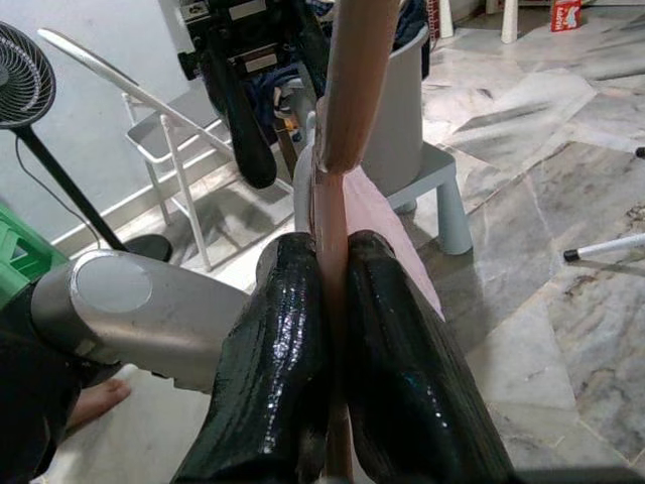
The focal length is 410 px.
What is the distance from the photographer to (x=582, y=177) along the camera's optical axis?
1159 millimetres

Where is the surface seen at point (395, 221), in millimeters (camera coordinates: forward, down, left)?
(171, -7, -30)

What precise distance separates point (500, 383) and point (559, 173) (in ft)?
2.276

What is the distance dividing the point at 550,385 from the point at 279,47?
83.7 centimetres

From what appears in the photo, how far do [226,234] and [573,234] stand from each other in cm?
107.4

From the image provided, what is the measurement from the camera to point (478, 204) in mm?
1198

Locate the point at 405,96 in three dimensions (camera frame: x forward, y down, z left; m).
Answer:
(0.818, -0.283, -0.166)

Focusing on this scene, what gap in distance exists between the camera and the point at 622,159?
1.167m

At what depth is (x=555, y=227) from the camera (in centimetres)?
105.8

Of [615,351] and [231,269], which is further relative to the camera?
[231,269]

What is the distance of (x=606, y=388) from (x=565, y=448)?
144 millimetres

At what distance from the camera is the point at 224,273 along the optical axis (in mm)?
1316

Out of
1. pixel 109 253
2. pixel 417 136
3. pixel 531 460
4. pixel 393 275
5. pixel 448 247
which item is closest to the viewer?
pixel 393 275

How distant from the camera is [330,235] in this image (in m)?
0.079

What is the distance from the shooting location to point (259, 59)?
0.230 metres

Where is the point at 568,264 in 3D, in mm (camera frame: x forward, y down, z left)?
(967, 66, -586)

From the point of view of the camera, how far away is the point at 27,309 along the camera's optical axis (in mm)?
294

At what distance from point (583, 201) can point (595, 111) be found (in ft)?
1.531

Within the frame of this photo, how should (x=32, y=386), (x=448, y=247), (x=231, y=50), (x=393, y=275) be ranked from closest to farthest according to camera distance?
(x=393, y=275), (x=231, y=50), (x=32, y=386), (x=448, y=247)

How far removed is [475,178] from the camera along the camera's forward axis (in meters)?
1.281

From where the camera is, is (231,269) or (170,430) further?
(231,269)

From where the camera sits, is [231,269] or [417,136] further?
[231,269]

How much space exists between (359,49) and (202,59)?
0.554ft
